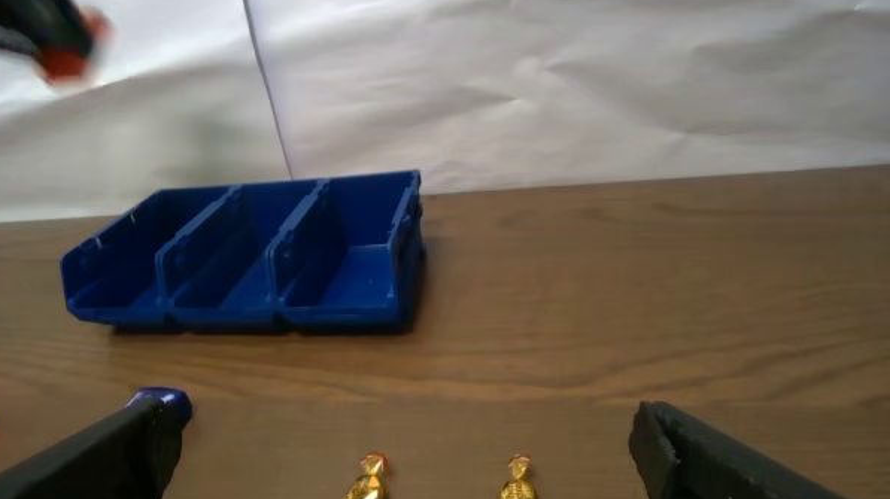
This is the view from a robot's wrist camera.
Q1. Tell the distance of the fingers tips to the gold candy at (368, 481).
A) 37 cm
B) 20 cm
A1. B) 20 cm

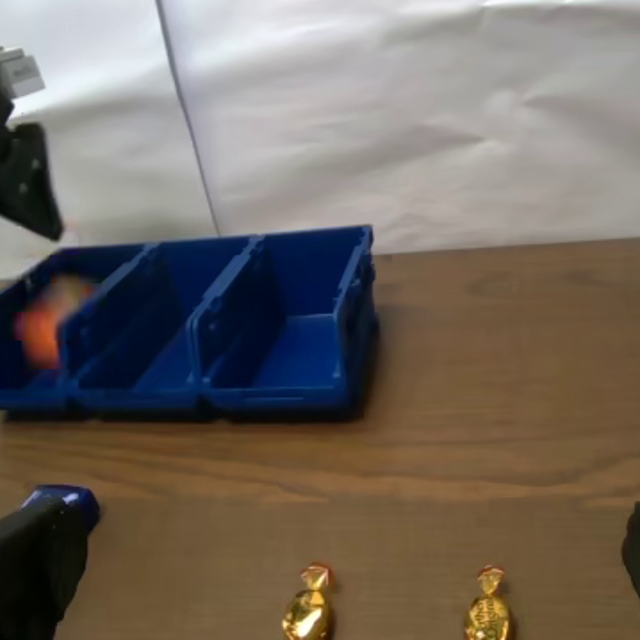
Q2. Tell the distance of the fingers tips to the gold candy at (311, 605).
A) 36 cm
B) 120 cm
C) 19 cm
D) 65 cm
A2. C) 19 cm

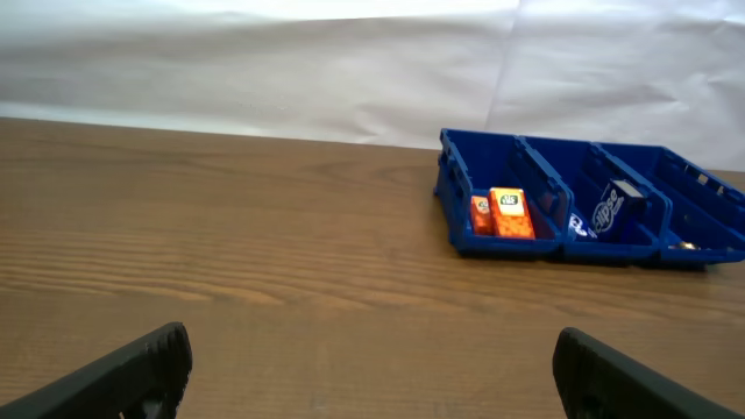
Q3. Tell the distance of the fingers tips to the blue three-compartment tray at (505, 168).
A) 73 cm
B) 120 cm
C) 44 cm
A3. C) 44 cm

